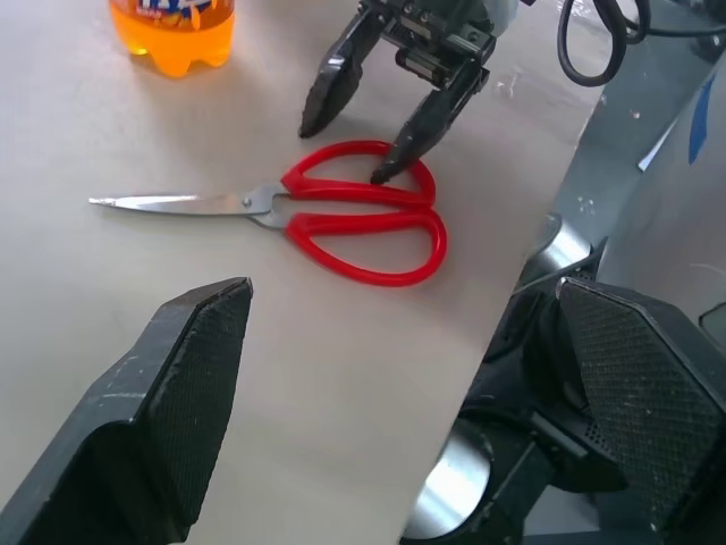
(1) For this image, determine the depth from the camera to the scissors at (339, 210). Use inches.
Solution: about 9.2 in
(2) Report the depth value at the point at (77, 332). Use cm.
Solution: about 16.9 cm
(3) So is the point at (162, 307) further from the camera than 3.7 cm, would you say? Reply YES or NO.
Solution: YES
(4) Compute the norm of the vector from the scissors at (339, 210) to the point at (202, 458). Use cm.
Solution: about 17.3 cm
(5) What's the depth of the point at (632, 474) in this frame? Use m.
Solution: about 0.074 m
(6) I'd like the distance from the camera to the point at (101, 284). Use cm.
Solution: about 18.0 cm
